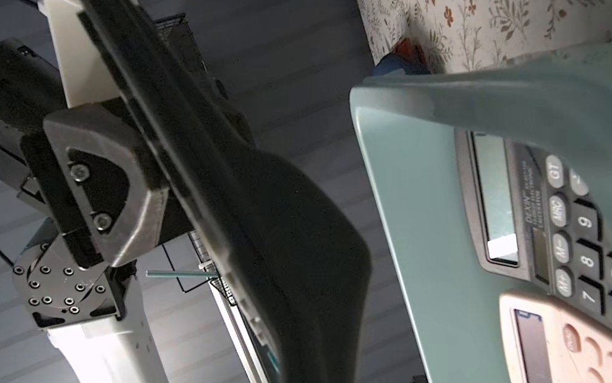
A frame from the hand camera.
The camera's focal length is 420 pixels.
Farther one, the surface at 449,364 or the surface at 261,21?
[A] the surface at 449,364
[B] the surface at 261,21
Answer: B
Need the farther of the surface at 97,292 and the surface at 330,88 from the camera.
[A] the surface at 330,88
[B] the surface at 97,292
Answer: A
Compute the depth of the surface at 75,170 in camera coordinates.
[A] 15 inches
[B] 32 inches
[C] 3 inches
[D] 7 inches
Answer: D
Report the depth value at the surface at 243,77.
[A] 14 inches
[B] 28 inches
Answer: B
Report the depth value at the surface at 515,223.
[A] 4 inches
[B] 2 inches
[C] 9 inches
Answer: C
